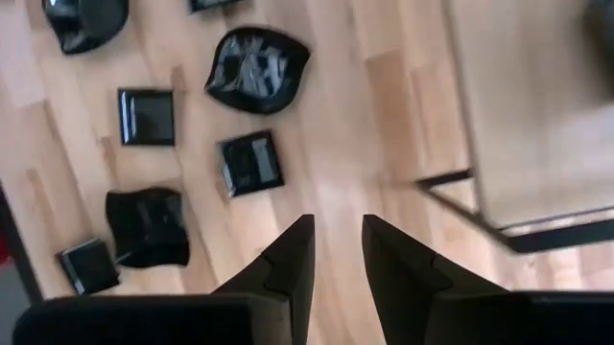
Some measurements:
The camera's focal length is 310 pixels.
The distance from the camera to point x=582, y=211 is 0.179 m.
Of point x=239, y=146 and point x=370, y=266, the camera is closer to point x=370, y=266.
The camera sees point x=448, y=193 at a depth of 0.335 m.
